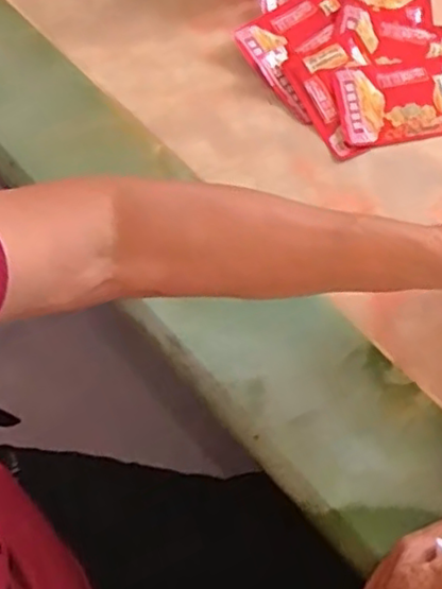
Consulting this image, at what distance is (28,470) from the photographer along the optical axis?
57.8 cm

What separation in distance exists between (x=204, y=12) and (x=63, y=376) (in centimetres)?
56.0

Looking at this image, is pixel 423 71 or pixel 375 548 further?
pixel 423 71

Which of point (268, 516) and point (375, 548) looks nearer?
point (375, 548)

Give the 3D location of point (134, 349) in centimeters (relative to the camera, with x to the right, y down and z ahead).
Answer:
(-11.3, 7.0, 98.7)

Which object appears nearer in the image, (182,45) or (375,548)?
(375,548)

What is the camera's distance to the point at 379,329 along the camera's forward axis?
46.1cm

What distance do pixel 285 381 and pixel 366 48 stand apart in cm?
27.3

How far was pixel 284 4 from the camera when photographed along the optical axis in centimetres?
56.8

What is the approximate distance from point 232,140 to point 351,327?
0.598 feet

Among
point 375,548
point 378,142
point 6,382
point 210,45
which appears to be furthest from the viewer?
point 6,382

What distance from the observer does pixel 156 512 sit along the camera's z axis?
569 mm

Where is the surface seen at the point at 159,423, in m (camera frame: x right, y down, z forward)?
(-0.076, 0.166, 0.974)

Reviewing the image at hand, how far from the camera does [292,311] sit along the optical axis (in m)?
0.474

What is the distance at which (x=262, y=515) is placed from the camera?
558 millimetres

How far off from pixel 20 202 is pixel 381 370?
0.246 metres

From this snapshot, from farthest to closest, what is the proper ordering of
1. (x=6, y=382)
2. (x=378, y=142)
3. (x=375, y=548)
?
(x=6, y=382) > (x=378, y=142) > (x=375, y=548)

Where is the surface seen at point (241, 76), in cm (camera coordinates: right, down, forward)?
(1.7, -18.1, 56.5)

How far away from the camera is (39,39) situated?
601mm

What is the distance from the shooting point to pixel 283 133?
538mm

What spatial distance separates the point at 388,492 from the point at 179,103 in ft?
1.103

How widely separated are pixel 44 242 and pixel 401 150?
29.0 centimetres

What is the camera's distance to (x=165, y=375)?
982 millimetres
